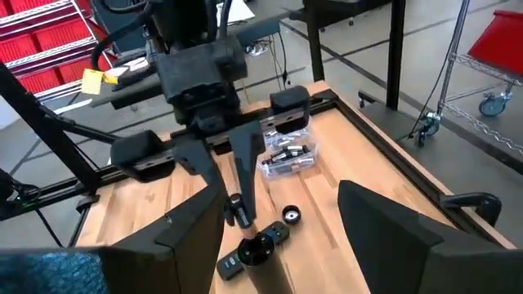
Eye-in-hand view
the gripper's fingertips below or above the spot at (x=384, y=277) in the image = above
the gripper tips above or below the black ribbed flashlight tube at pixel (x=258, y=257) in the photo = above
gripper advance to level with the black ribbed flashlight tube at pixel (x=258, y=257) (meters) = 0.090
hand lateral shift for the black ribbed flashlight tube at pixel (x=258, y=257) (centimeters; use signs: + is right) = -1.2
